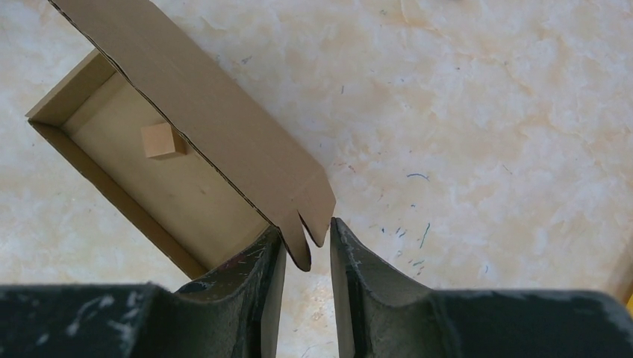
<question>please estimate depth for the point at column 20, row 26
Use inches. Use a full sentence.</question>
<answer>The estimated depth of the point at column 20, row 26 from the camera is 11.1 in.</answer>
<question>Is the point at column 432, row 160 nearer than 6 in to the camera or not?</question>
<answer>nope</answer>
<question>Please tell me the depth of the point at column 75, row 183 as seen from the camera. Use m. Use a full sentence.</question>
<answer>The point at column 75, row 183 lies at roughly 0.280 m from the camera.</answer>
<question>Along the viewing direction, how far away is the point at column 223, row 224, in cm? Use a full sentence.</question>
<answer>The depth of the point at column 223, row 224 is 28.4 cm.</answer>
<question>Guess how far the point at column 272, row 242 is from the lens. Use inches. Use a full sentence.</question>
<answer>The distance between the lens and the point at column 272, row 242 is 4.4 in.</answer>
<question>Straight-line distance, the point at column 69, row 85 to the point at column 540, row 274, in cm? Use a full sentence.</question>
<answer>The Euclidean distance from the point at column 69, row 85 to the point at column 540, row 274 measures 43.8 cm.</answer>
